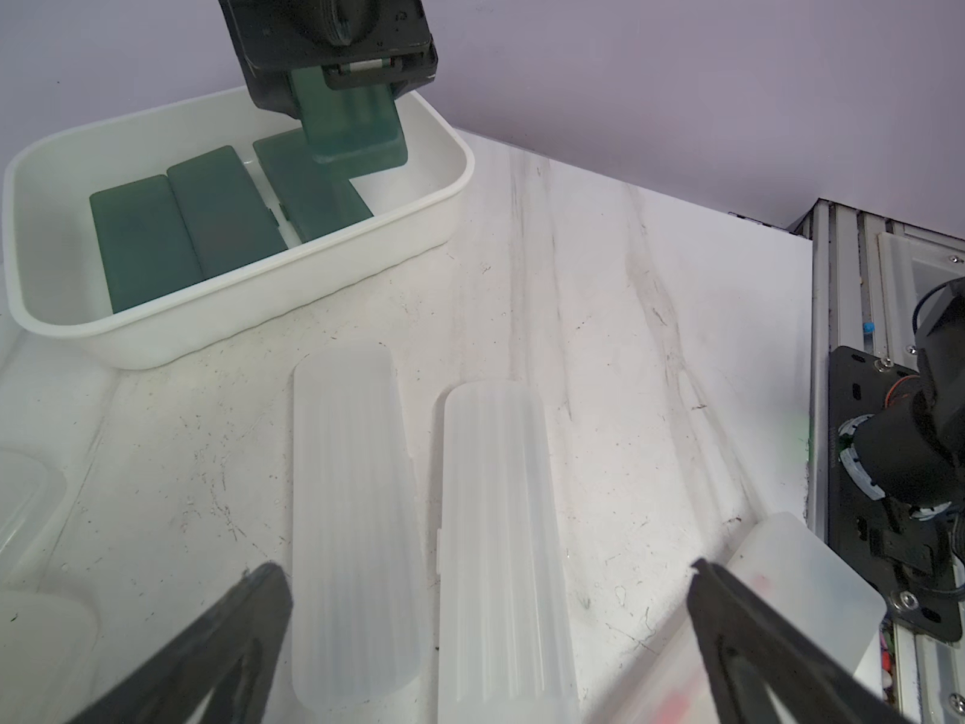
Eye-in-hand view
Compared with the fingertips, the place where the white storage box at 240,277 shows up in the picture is higher.
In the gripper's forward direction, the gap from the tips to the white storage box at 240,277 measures 9 in.
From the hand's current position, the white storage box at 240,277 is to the left.
